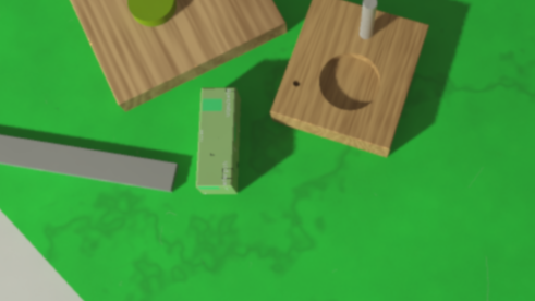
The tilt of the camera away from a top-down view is 16°.
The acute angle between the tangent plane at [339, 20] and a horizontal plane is 0°.
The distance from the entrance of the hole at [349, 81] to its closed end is 0.6 cm.
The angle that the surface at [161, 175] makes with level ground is 0°.
